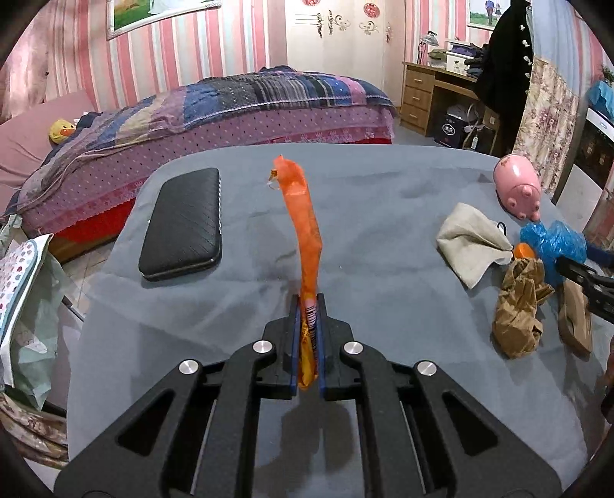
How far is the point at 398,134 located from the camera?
1.95 meters

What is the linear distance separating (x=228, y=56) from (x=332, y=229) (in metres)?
2.90

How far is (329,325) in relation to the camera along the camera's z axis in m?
0.09

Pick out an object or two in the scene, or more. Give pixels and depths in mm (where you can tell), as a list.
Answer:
- bed (238, 111): 818 mm
- grey-covered bench (384, 215): 225 mm
- long orange wrapper (305, 230)
- black textured case (182, 224): 203 mm

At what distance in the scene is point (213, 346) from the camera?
0.14 metres

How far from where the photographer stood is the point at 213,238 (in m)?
0.19

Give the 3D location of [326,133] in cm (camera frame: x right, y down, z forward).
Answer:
(9.3, -52.0, 103.1)

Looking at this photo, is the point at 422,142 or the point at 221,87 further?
the point at 422,142

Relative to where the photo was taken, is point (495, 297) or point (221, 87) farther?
point (221, 87)

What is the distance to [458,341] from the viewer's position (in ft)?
0.44

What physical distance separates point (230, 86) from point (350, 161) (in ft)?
3.19

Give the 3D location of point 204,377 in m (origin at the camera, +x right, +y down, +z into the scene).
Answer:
(-0.032, 0.042, 0.060)

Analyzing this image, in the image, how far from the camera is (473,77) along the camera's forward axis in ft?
3.82

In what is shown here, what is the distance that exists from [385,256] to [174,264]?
0.17 m

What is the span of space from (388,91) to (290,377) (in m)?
3.22

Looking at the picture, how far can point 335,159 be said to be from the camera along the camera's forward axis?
0.30m

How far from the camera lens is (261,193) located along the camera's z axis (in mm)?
253

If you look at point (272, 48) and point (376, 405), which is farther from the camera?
point (272, 48)
